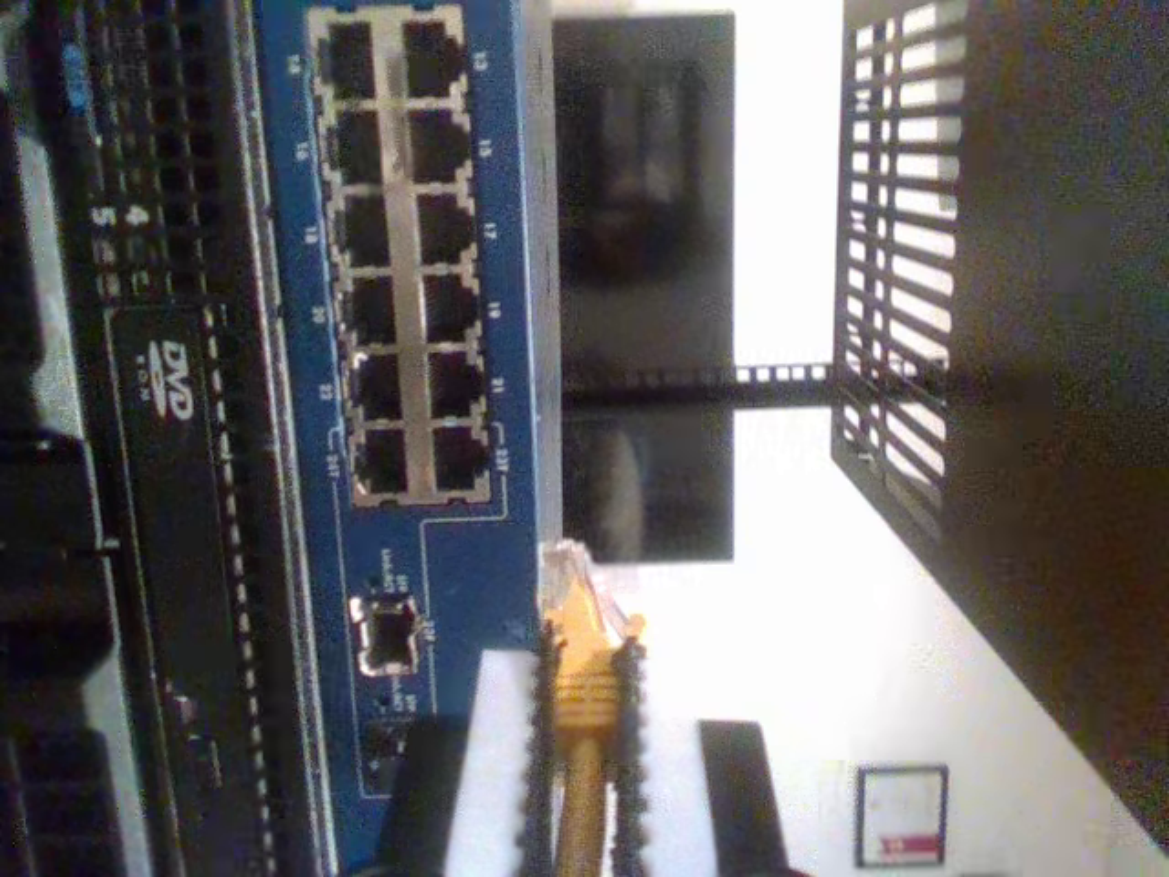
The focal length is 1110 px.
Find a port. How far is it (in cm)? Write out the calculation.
Pixel: (441, 141)
Endpoints: (440, 110), (440, 181)
Apparent size = 181 - 110 = 71 px
Physical size ≈ 1.2 cm
Depth = focal length · physical size / apparent size = 1110 · 1.2 / 71 = 18.8 cm
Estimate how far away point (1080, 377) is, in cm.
32.9
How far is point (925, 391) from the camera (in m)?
0.477
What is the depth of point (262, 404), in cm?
19.4
